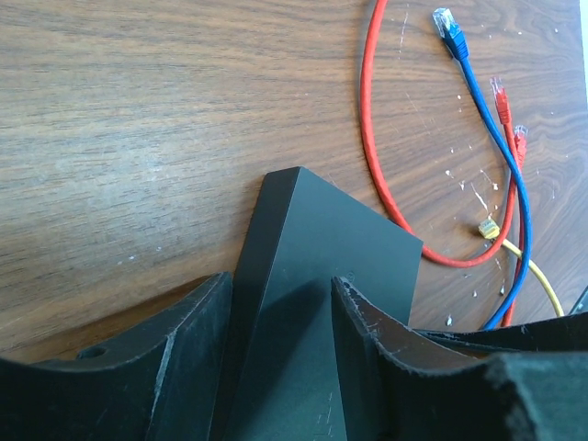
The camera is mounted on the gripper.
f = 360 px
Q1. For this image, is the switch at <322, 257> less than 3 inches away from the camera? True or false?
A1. false

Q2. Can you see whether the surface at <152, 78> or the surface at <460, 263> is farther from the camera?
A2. the surface at <460, 263>

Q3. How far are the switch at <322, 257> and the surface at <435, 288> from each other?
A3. 5.7 inches

